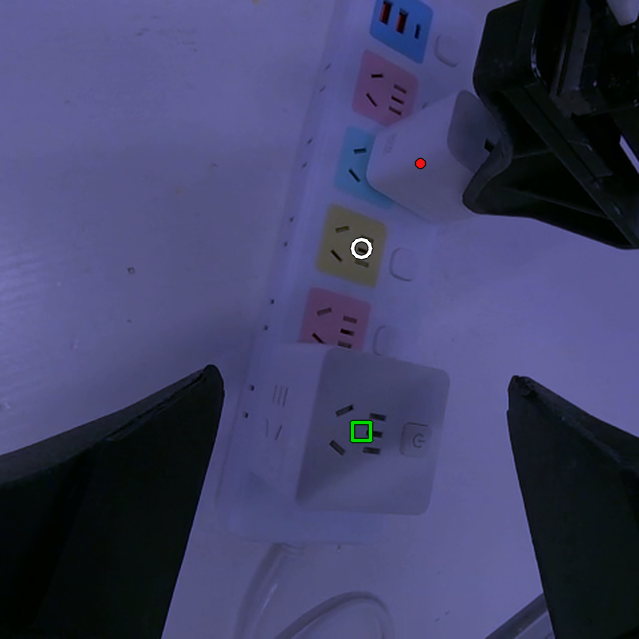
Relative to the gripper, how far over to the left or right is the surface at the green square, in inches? 0.1 left
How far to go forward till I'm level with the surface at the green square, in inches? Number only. 0.5
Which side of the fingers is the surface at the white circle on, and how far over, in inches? 0.3 left
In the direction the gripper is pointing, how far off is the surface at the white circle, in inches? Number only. 4.5
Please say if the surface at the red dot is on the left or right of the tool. right
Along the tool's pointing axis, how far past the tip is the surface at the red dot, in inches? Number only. 4.4
